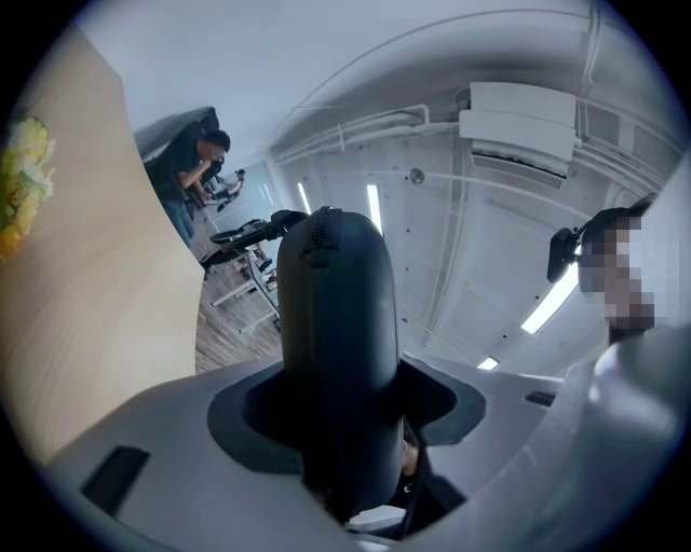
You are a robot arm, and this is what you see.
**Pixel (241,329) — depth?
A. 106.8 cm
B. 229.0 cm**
B

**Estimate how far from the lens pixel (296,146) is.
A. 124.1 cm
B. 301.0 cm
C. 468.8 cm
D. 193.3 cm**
B

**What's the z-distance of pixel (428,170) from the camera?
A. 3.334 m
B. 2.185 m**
B

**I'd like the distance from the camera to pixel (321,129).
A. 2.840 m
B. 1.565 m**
A

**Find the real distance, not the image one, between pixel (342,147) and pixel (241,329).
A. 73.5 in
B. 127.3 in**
B

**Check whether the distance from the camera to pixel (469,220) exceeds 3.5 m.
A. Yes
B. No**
B

